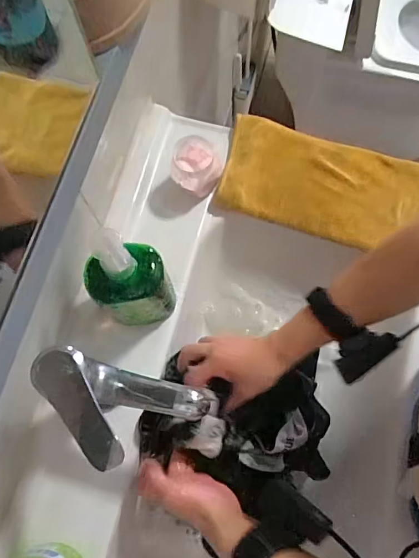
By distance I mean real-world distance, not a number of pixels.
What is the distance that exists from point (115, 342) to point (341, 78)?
137.0 centimetres

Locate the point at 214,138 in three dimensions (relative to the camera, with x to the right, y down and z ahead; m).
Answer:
(0.010, -0.197, 0.632)

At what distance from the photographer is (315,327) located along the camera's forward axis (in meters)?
0.439

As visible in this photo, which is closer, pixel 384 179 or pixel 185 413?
pixel 185 413

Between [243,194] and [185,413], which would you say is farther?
[243,194]

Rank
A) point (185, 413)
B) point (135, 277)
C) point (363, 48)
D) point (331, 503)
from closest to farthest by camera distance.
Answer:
point (185, 413) < point (135, 277) < point (331, 503) < point (363, 48)

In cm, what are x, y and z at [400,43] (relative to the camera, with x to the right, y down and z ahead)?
(52.5, -63.2, 119.3)

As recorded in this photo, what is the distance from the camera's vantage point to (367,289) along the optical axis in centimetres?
40.9

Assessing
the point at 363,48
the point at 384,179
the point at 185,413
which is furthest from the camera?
the point at 363,48

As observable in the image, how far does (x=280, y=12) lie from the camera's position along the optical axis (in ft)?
2.363

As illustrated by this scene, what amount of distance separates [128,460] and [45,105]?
491 millimetres

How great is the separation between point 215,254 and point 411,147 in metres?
1.498

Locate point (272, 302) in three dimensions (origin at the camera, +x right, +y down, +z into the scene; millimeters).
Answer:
(99, 39, 638)

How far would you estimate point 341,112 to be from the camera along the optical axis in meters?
1.662

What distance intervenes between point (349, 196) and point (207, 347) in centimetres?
29.4

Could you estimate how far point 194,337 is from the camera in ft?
2.116

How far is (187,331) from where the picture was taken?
645 mm

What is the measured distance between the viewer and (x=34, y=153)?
0.629 m

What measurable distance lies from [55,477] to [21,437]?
0.199 ft

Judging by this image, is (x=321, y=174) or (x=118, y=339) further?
(x=321, y=174)

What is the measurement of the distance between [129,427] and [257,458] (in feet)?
0.569

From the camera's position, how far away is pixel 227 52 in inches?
51.60

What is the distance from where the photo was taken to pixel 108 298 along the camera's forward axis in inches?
17.73
